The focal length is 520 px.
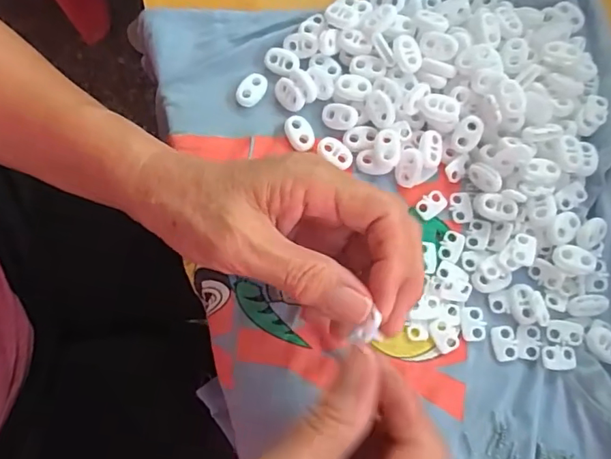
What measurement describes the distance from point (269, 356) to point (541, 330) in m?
0.151

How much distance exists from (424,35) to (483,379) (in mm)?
203

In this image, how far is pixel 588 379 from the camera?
274 millimetres

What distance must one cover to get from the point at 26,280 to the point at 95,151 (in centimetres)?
19.7

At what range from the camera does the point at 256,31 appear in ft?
1.087

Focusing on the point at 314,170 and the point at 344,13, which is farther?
the point at 344,13

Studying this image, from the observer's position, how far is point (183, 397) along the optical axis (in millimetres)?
406

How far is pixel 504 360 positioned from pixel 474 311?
0.030 meters

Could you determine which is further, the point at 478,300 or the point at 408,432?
the point at 478,300

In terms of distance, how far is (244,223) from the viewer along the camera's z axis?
22.0cm

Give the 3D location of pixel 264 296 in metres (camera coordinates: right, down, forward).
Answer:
(-0.023, 0.038, 0.293)

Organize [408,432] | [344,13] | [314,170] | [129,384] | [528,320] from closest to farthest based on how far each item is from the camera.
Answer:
[408,432], [314,170], [528,320], [344,13], [129,384]

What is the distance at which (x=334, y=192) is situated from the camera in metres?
0.221

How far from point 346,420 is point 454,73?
21.3 centimetres

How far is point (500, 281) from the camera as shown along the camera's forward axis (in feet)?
0.950

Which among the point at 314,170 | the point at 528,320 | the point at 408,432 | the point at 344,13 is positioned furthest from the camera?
the point at 344,13

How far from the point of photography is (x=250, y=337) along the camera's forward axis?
28.6 centimetres

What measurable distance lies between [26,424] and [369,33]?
361mm

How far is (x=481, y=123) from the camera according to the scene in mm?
302

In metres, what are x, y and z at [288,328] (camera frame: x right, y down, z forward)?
(-0.010, 0.055, 0.289)

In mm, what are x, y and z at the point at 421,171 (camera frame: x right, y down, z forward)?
(69, -35, 307)

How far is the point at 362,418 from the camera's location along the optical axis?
204 mm

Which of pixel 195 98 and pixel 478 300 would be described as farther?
pixel 195 98
